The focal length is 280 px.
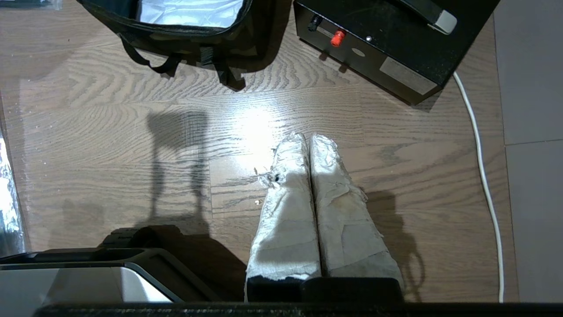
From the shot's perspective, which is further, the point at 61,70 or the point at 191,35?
the point at 61,70

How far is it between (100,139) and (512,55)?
857 mm

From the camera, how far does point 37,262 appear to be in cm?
38.4

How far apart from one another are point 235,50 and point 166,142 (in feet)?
0.819

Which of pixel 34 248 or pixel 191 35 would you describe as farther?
pixel 34 248

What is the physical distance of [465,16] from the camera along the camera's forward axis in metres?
0.424

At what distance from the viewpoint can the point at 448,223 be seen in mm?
556

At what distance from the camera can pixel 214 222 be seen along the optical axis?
1.966 ft

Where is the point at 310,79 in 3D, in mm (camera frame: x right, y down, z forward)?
(56, -169, 594)

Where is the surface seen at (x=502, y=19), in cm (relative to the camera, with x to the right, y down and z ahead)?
(42.4, -27.1, 54.1)

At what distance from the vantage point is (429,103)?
0.568 m

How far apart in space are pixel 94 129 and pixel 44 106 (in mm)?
134

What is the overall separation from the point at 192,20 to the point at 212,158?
0.297 m

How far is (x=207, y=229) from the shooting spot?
60.0 cm

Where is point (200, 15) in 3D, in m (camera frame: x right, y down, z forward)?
(-0.179, -0.309, 0.602)

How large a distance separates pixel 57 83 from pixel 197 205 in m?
0.426

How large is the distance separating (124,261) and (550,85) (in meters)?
0.689

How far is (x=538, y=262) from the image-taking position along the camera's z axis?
0.504 meters

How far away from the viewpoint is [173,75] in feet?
2.011

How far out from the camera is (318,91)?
1.942ft
